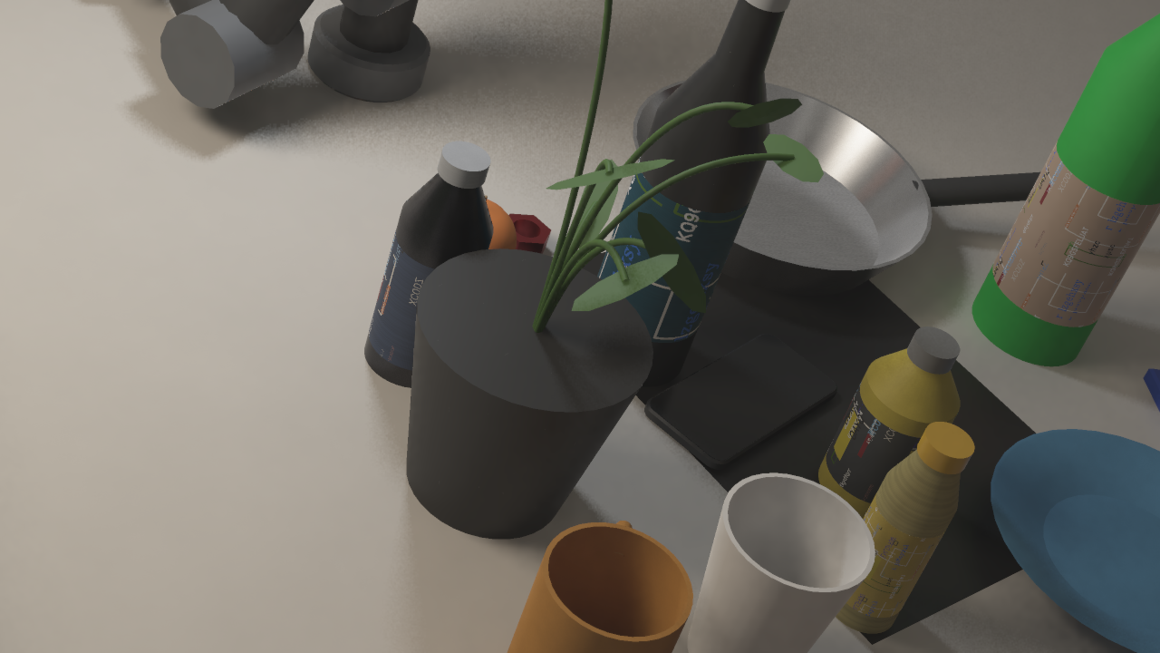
<question>Range to the cup seen at <788, 547>?</question>
<answer>Approx. 1127 millimeters</answer>
<question>Q: distance between the bottle seen at <424, 247> and pixel <1061, 220>?</question>
<answer>Approx. 486 millimeters</answer>
<question>Depth to the mug seen at <604, 594>, please.</question>
<answer>Approx. 1062 millimeters</answer>
<question>Estimate the camera's range to the bottle seen at <424, 247>.</question>
<answer>Approx. 1168 millimeters</answer>
<question>distance from camera to pixel <1061, 220>?</question>
<answer>Approx. 1377 millimeters</answer>
<question>what depth is pixel <343, 336> at</question>
<answer>Approx. 1256 millimeters</answer>
<question>depth of pixel <778, 201></question>
<answer>Approx. 1511 millimeters</answer>
<question>From this vantage point, how far off is pixel <623, 616>?</question>
<answer>Approx. 1066 millimeters</answer>
